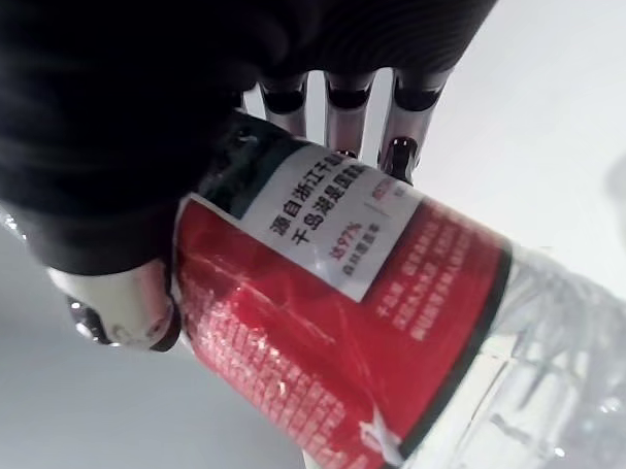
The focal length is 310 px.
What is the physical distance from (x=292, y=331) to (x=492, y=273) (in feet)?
0.150

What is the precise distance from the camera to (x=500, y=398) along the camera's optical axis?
0.064 metres

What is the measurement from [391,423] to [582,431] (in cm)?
4.2

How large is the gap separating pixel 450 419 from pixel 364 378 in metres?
0.019

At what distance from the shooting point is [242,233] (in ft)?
0.249

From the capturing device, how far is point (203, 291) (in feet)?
0.248

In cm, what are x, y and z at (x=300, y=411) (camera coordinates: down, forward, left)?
(4.0, 7.0, 0.3)

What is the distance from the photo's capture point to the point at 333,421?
0.219ft

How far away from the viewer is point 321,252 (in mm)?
73

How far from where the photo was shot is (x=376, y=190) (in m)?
0.081

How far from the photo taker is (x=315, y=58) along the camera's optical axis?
0.064 metres

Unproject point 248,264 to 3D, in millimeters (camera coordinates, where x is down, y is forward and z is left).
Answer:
(7, 72, 15)

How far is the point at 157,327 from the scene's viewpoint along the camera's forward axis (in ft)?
0.267

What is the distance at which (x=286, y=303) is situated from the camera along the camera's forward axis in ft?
0.223

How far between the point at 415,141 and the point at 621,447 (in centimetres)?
10.8

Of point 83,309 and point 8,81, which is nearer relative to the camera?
point 8,81

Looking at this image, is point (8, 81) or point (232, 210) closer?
point (8, 81)

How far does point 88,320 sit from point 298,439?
0.190ft

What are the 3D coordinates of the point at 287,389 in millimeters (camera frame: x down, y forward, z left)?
(35, 70, 6)
